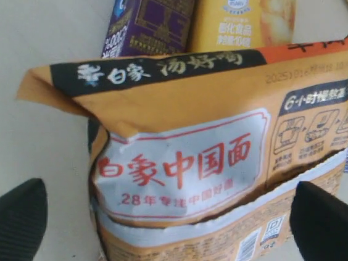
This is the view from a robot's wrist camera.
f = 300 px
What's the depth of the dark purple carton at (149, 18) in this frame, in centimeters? 13.8 cm
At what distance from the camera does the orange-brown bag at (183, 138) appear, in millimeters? 98 mm
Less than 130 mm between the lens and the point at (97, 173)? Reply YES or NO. YES
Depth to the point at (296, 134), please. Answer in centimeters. 13.2 cm
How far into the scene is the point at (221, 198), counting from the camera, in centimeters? 11.8 cm
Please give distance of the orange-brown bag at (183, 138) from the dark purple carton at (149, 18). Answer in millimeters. 69 mm
